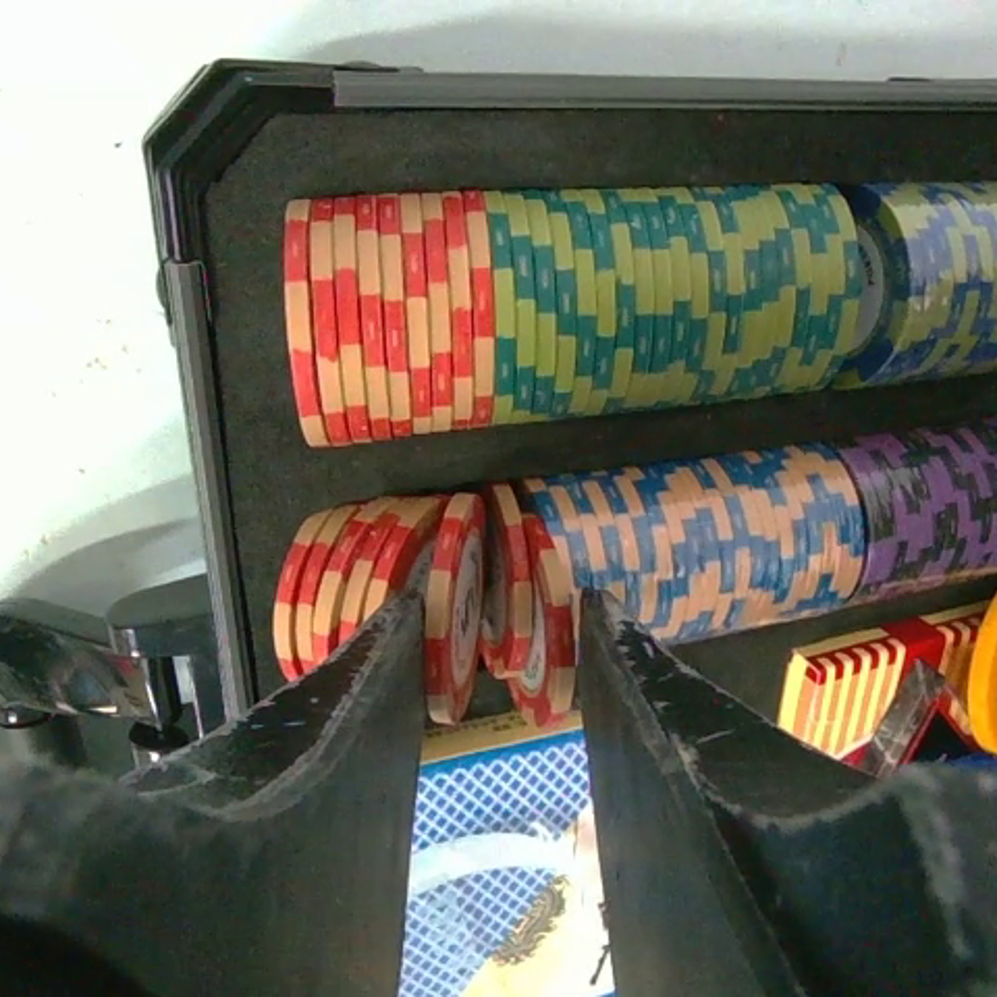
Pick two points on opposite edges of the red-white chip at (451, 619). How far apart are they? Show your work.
True span ≈ 3.8 cm
Opposite edges: (446, 722), (458, 496)
Apparent span = √((458 − 446)² + (722 − 496)²) = 226 px
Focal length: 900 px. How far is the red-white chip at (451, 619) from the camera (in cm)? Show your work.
Distance = focal length × true span / apparent span = 900 × 3.8 / 226 = 15.1 cm
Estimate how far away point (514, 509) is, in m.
0.159
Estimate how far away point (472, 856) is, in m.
0.183
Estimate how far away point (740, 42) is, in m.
0.199
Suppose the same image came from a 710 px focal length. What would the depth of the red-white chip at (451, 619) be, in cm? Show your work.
Distance = focal length × true span / apparent span = 710 × 3.8 / 226 = 11.9 cm
